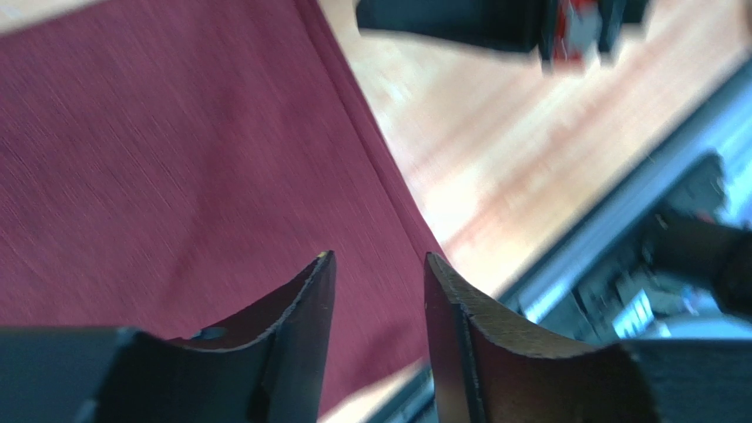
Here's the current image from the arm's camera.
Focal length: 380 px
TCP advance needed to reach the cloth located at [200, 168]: 5.6 cm
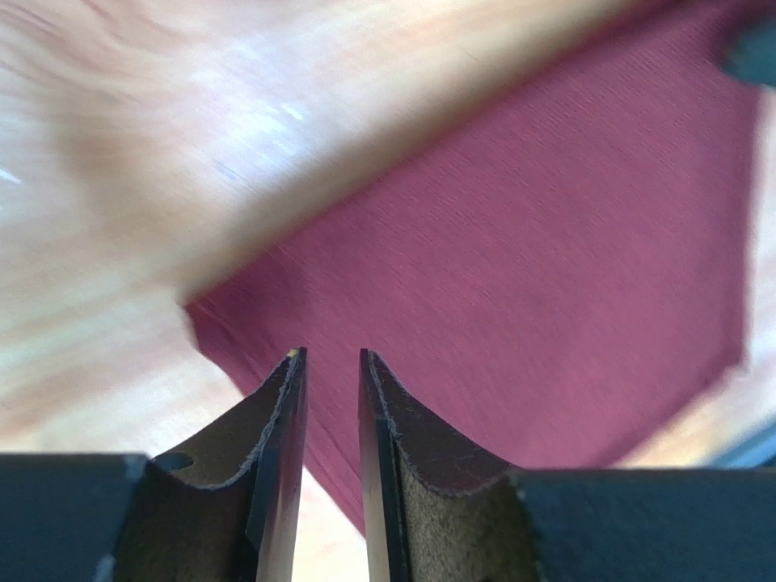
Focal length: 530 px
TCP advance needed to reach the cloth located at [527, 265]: 7.0 cm
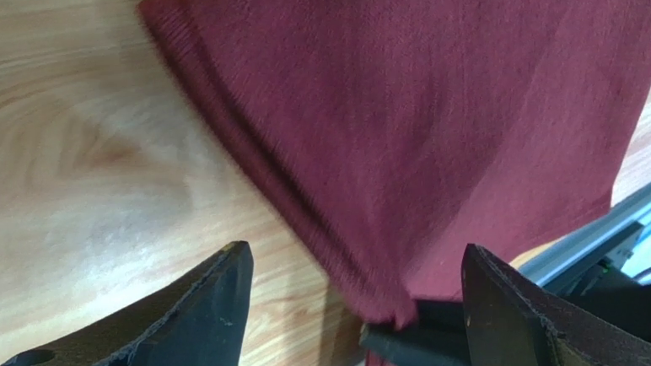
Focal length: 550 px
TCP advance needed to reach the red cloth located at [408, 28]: 6.7 cm
